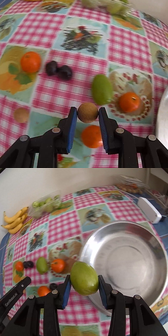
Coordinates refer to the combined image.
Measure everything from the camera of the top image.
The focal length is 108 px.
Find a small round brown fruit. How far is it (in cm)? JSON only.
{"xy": [87, 112], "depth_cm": 11.6}
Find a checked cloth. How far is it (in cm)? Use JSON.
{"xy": [84, 56], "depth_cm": 21.6}
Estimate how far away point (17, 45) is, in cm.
20.2
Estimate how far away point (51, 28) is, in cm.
23.1
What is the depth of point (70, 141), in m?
0.072
